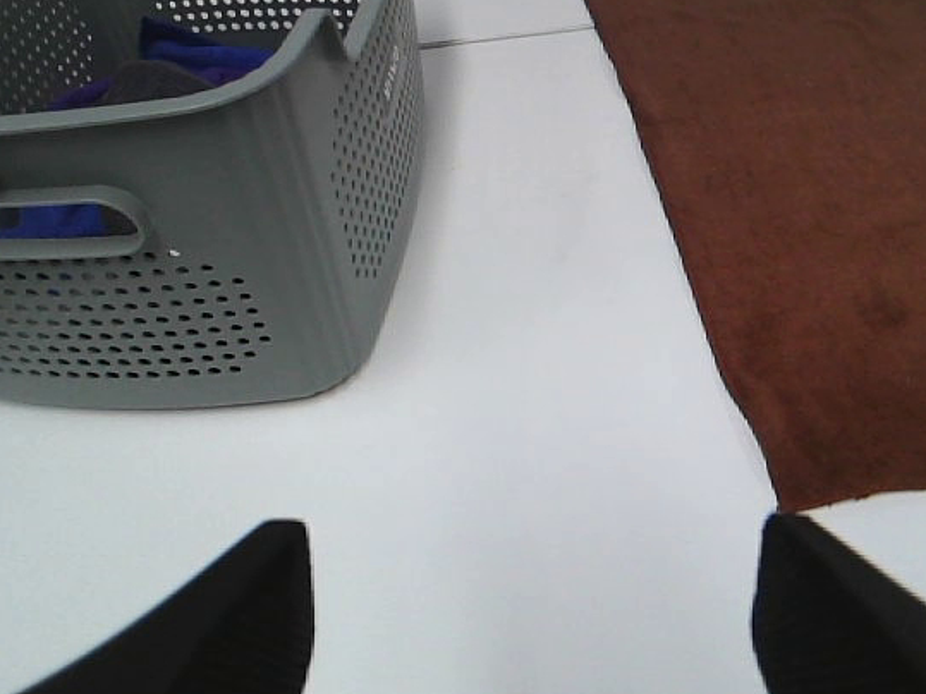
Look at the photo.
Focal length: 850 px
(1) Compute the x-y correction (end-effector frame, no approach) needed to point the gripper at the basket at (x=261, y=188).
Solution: left 10.1 centimeters, then up 1.5 centimeters
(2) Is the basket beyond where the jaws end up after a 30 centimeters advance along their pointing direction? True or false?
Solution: false
